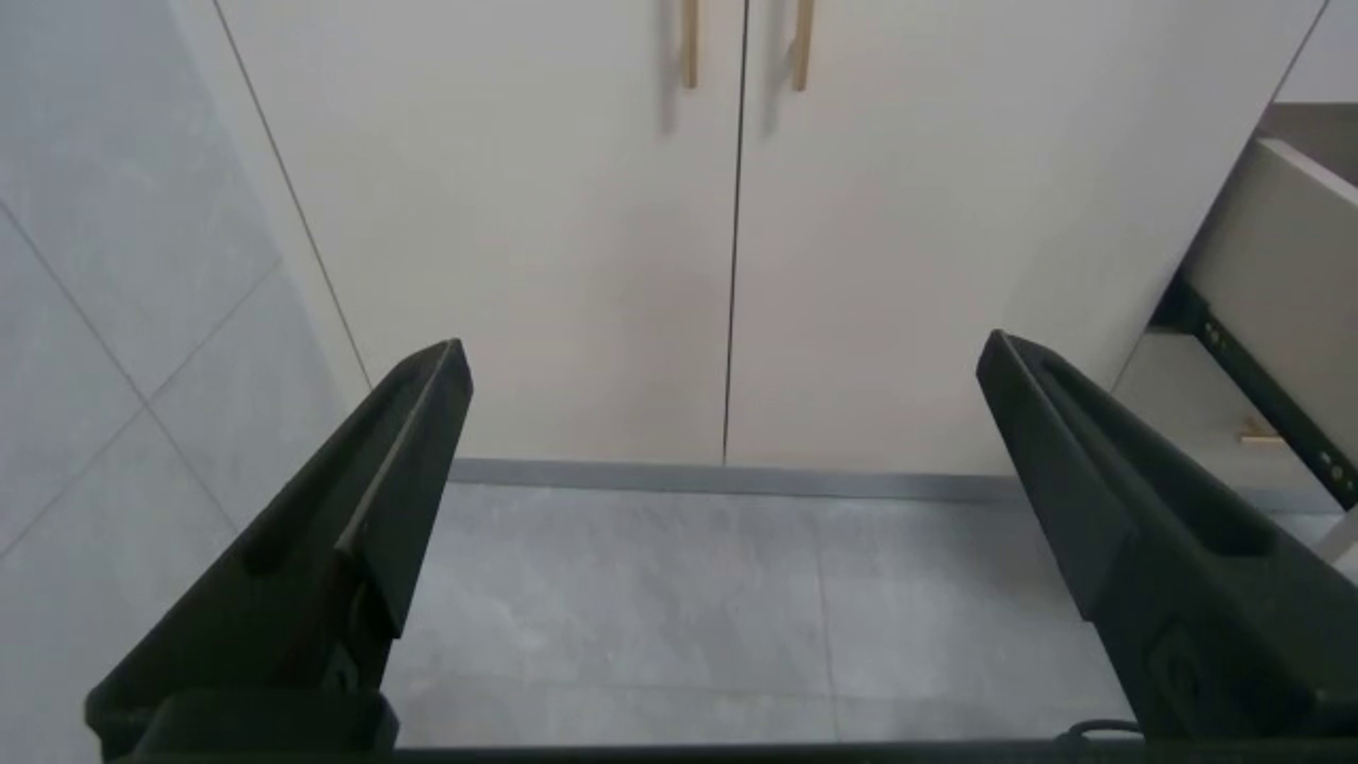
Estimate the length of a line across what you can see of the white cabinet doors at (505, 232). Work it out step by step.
Real size ≈ 40.8 cm
Opposite edges: (312, 232), (730, 232)
Apparent size = 730 - 312 = 418 px
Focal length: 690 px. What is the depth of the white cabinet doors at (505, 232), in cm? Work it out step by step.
Depth = focal length · real size / apparent size = 690 · 40.8 / 418 = 67.3 cm
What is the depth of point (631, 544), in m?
0.95
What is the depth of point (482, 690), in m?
0.81
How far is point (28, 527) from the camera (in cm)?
44.7
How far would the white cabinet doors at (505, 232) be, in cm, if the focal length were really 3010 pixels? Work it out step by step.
Depth = focal length · real size / apparent size = 3010 · 40.8 / 418 = 293.8 cm
